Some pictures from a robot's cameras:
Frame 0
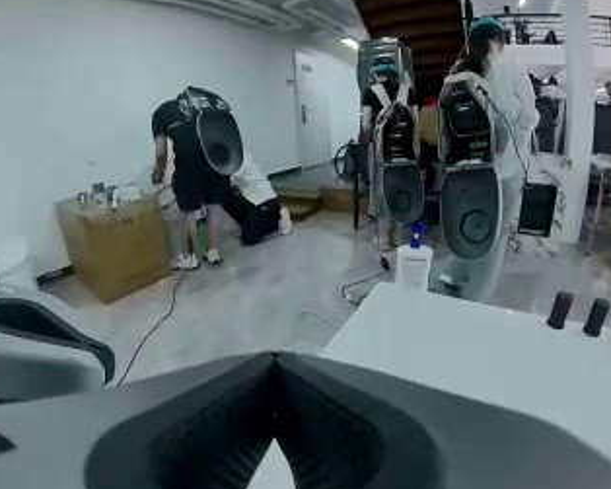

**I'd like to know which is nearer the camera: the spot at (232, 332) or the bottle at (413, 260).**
bottle at (413, 260)

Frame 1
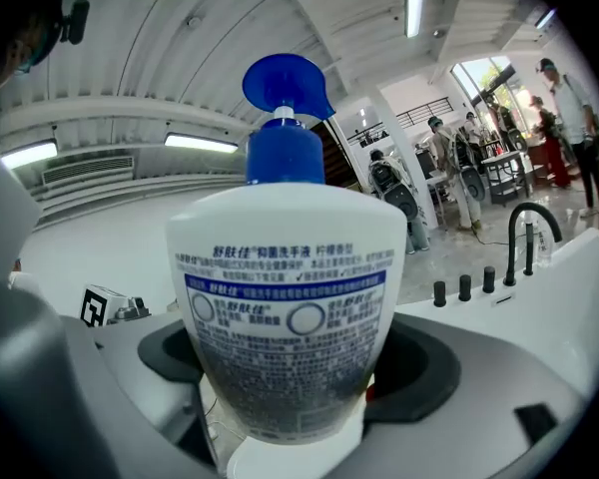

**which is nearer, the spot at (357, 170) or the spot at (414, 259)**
spot at (414, 259)

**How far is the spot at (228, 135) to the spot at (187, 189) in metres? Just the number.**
1.33

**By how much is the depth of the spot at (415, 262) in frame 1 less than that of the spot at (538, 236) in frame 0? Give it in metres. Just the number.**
0.51

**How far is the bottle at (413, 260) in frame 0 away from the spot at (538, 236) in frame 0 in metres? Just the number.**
2.14

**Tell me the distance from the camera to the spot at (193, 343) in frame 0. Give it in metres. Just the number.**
1.52

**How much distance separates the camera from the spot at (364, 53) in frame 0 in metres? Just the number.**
3.00

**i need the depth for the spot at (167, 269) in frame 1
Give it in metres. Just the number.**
1.99

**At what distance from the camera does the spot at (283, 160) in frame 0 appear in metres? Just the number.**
4.62

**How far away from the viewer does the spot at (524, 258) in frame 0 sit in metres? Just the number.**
2.16

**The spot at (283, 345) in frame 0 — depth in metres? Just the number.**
1.53

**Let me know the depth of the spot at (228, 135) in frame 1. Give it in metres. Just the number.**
2.20

